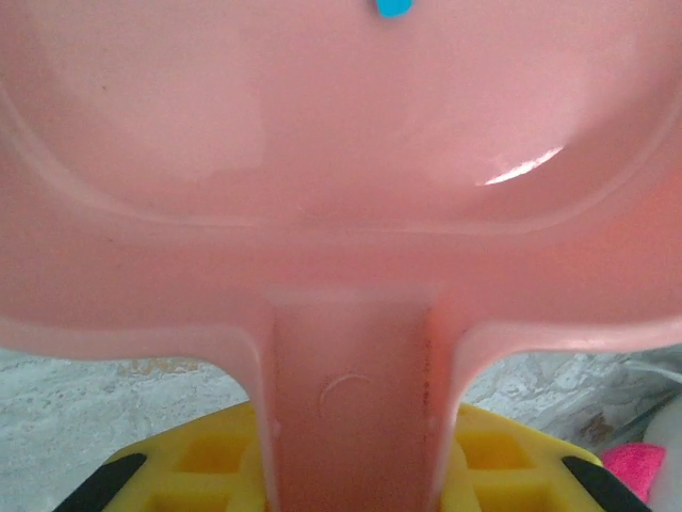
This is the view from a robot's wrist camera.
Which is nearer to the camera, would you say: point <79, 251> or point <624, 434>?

point <79, 251>

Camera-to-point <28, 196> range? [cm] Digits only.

6.9

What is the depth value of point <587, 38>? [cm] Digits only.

7.3

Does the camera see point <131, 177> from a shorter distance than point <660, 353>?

Yes

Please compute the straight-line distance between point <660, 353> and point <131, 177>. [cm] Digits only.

28.8

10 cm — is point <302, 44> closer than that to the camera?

Yes

